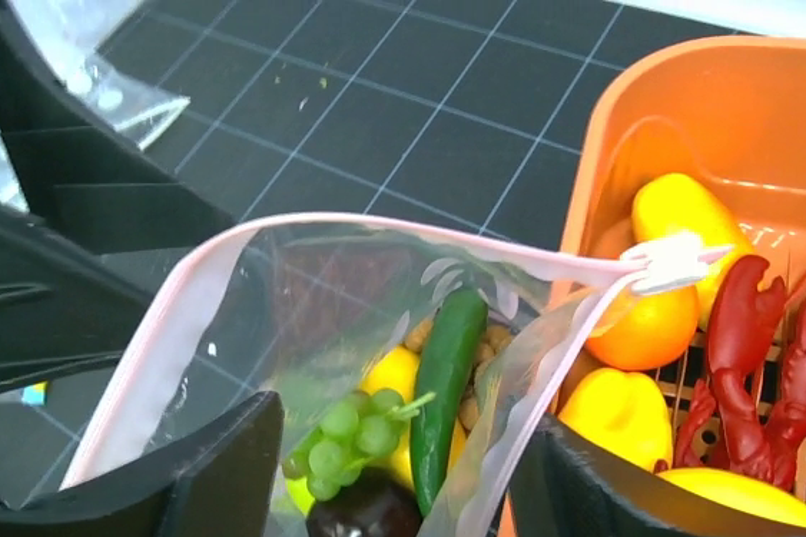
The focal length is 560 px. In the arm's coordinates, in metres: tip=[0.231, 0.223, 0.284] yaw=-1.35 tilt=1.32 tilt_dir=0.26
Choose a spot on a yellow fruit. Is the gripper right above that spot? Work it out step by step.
Yellow fruit: at (732, 490)
Going straight down, the gripper lands at: (462, 534)
Error right in the picture ~ 0.135 m
Error up in the picture ~ 0.004 m
Picture right, in the arm's axes = (cos(yaw), sin(yaw)) = (cos(-1.35), sin(-1.35)) = (0.219, -0.976)
Picture up, in the arm's axes = (-sin(yaw), cos(yaw)) = (0.976, 0.219)
Move = error right * picture right + error up * picture up = 0.135 * (0.219, -0.976) + 0.004 * (0.976, 0.219) = (0.033, -0.131) m
New position = tip + move = (0.231, 0.223) + (0.033, -0.131) = (0.264, 0.092) m
Distance to move = sqrt(0.033**2 + (-0.131)**2) = 0.135 m
Lined up (within 0.02 m)? 0.135 >= 0.02, so no
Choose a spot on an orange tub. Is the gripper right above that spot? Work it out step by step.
Orange tub: at (748, 115)
Going straight down, the gripper lands at: (462, 534)
Error right in the picture ~ 0.194 m
Error up in the picture ~ 0.226 m
Picture right, in the arm's axes = (cos(yaw), sin(yaw)) = (cos(-1.35), sin(-1.35)) = (0.219, -0.976)
Picture up, in the arm's axes = (-sin(yaw), cos(yaw)) = (0.976, 0.219)
Move = error right * picture right + error up * picture up = 0.194 * (0.219, -0.976) + 0.226 * (0.976, 0.219) = (0.263, -0.140) m
New position = tip + move = (0.231, 0.223) + (0.263, -0.140) = (0.494, 0.083) m
Distance to move = sqrt(0.263**2 + (-0.140)**2) = 0.298 m
Lined up (within 0.02 m)? 0.298 >= 0.02, so no
